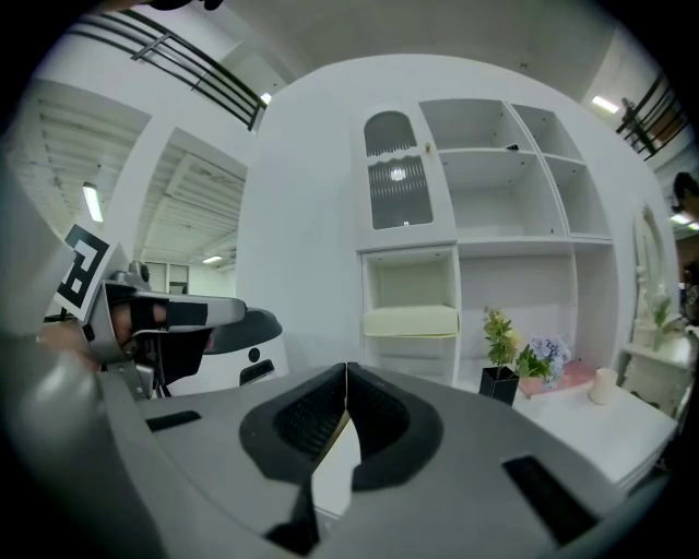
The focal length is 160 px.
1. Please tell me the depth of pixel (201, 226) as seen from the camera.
246.0cm
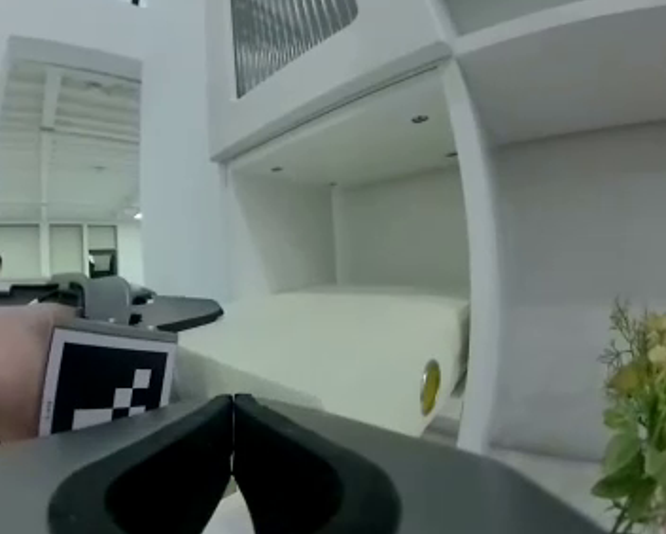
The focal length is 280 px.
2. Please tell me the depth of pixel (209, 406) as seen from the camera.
9.3cm
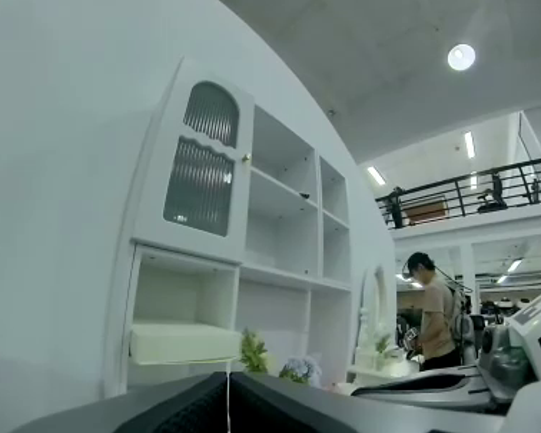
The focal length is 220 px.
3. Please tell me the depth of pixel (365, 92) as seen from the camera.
484.9cm
